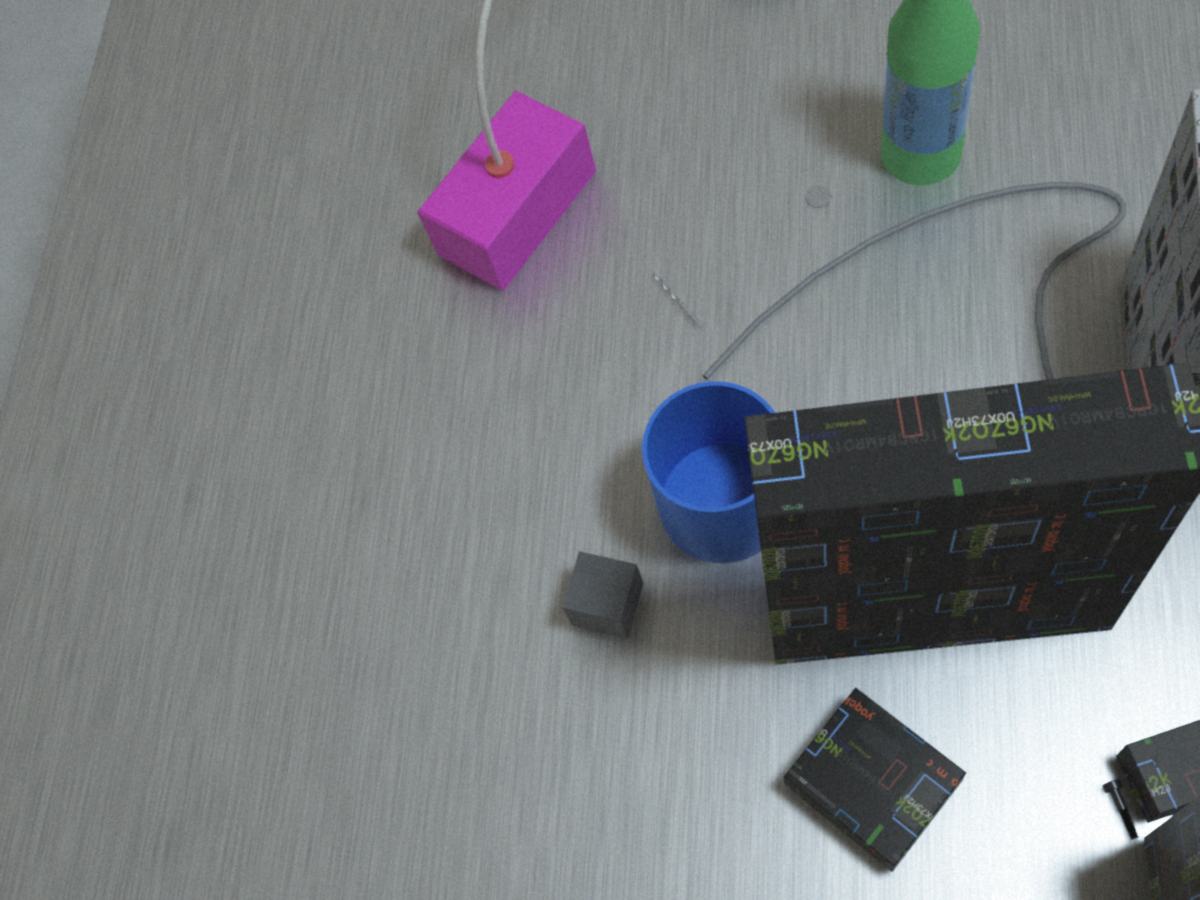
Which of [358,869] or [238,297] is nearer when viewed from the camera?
[358,869]

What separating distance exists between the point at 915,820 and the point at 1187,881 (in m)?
0.156

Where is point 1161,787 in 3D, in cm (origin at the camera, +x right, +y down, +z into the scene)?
(33.0, 19.8, 83.4)

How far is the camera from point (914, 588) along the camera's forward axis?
80.2 centimetres

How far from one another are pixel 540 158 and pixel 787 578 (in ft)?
1.375

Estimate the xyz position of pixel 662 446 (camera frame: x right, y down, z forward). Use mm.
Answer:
(42, -2, 948)

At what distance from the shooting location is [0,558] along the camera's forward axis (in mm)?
1048

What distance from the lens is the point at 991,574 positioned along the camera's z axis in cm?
78.8

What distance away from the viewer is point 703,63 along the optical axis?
3.722 feet

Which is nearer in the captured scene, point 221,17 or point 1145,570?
point 1145,570

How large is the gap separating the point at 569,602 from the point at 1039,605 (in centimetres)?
29.4

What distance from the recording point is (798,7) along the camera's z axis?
45.00 inches

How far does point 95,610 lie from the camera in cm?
102.0

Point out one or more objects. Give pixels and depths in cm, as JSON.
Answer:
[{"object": "box", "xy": [874, 778], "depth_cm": 86.6}, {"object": "block", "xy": [603, 594], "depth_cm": 92.6}]

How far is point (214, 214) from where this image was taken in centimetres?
114.6

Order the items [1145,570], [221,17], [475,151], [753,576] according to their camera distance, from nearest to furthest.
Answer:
[1145,570] < [753,576] < [475,151] < [221,17]

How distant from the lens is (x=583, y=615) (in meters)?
0.931

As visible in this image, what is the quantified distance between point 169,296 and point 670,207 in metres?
0.400
